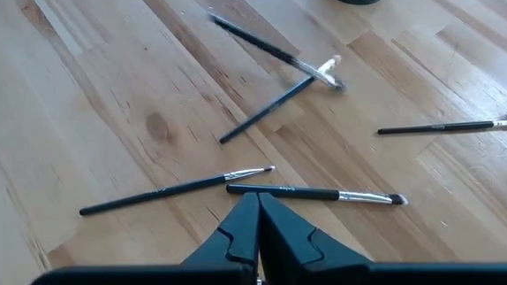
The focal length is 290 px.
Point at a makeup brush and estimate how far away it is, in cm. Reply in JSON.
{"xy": [262, 44], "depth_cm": 27.6}
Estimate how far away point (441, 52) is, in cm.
28.6
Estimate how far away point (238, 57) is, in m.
0.267
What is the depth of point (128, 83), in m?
0.248
